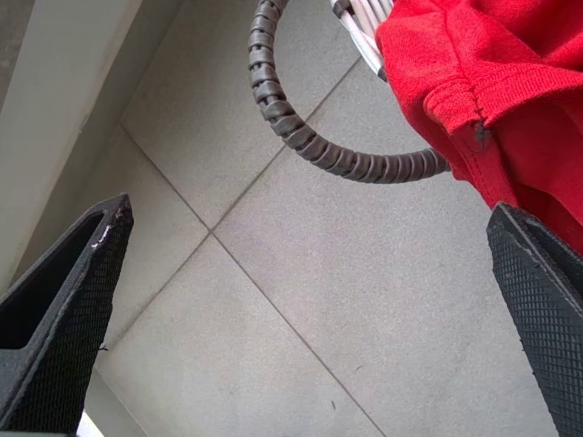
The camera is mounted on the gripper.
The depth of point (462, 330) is 63 centimetres.
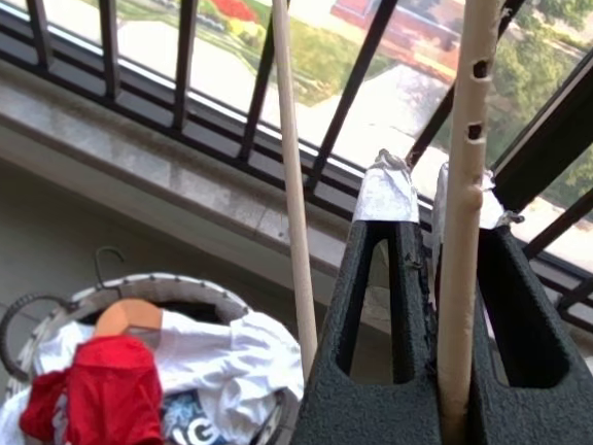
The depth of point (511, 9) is 73 centimetres.
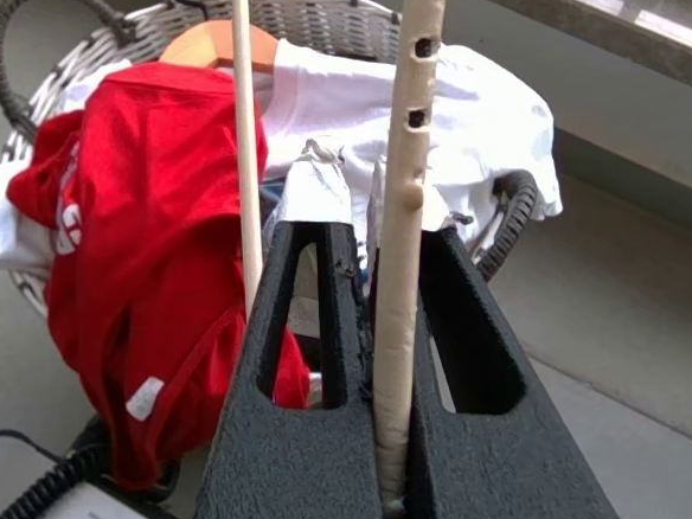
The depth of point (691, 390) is 87 centimetres.
